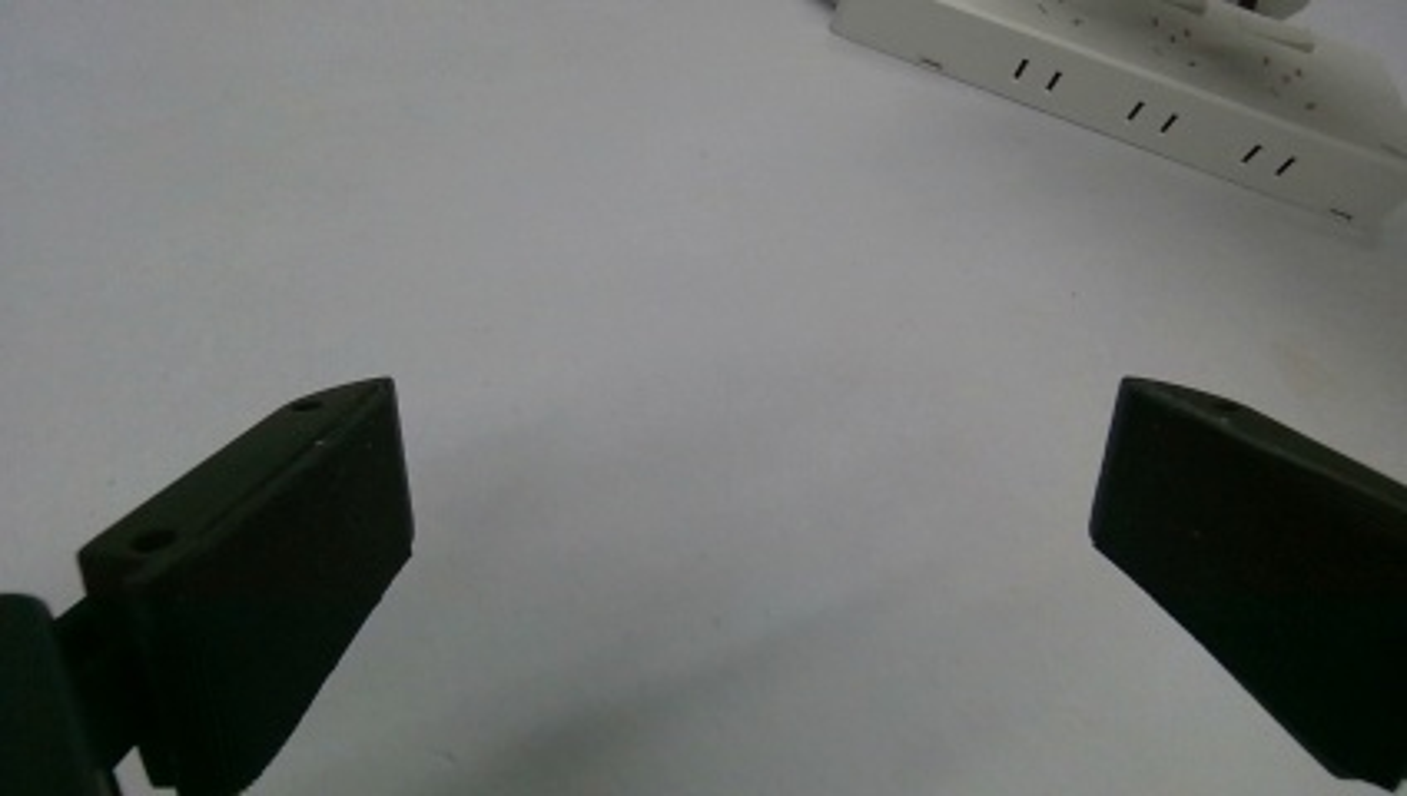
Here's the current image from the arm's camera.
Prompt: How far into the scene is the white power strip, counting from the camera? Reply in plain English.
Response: 0.247m, roughly.

